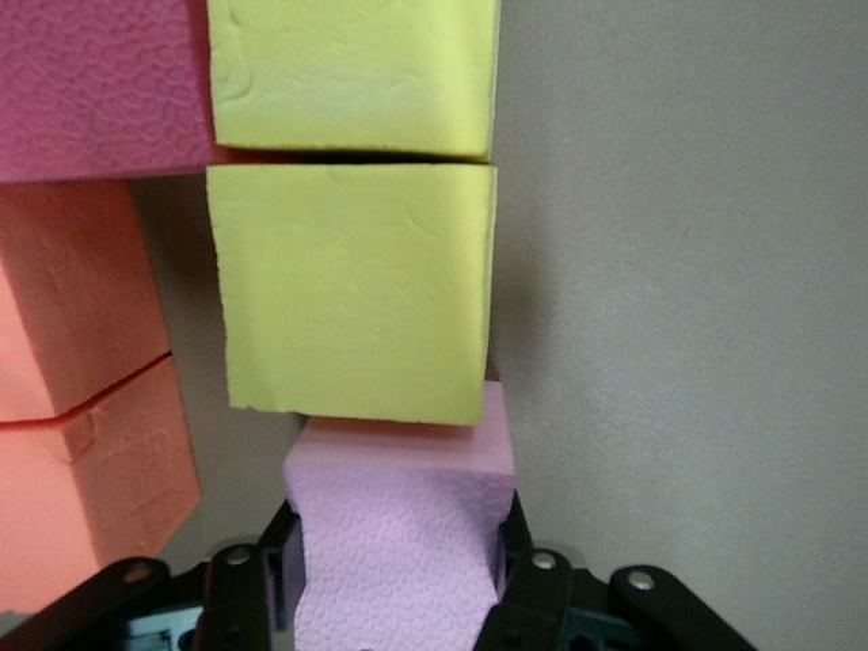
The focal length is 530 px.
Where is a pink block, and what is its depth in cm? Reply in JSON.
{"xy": [402, 505], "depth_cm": 13.2}
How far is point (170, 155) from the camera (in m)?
0.113
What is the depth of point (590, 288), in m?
0.171
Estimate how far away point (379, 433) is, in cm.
14.4
